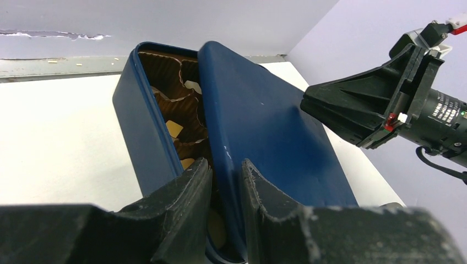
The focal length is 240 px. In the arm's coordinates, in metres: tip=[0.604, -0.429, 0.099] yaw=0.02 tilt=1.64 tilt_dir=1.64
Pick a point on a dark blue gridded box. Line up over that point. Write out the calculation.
Dark blue gridded box: at (261, 130)
Where the gripper would land: (223, 162)
Offset right in the picture ≈ 0.036 m
Offset up in the picture ≈ 0.049 m
Picture right, in the arm's axes = (cos(yaw), sin(yaw)) = (cos(0.02), sin(0.02)) = (1.000, 0.020)
Picture up, in the arm's axes = (-sin(yaw), cos(yaw)) = (-0.020, 1.000)
Move = offset right × picture right + offset up × picture up = 0.036 × (1.000, 0.020) + 0.049 × (-0.020, 1.000) = (0.035, 0.050) m
Goal = tip + move = (0.604, -0.429) + (0.035, 0.050) = (0.639, -0.379) m
Distance to move = √(0.035² + 0.050²) = 0.061 m
Lined up before the move (within 0.02 m)? 0.061 ≥ 0.02, so no
